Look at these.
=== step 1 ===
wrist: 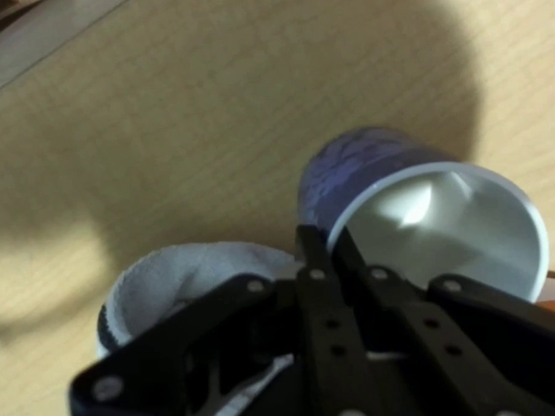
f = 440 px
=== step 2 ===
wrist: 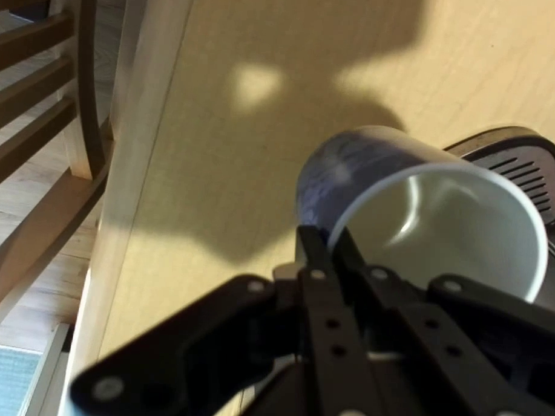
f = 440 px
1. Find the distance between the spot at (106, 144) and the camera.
About 586 millimetres.
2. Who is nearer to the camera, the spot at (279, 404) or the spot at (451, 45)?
The spot at (279, 404).
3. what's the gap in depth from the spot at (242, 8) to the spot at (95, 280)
About 97 millimetres.
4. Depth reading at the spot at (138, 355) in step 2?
About 91 millimetres.
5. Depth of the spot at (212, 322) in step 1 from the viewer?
About 103 millimetres.
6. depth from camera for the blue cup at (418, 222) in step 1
About 230 millimetres.
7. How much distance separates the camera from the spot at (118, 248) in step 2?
About 338 millimetres.
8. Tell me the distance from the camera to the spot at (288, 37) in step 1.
About 217 millimetres.
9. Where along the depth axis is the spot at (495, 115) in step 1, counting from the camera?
About 236 millimetres.
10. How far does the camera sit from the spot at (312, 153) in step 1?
About 237 millimetres.
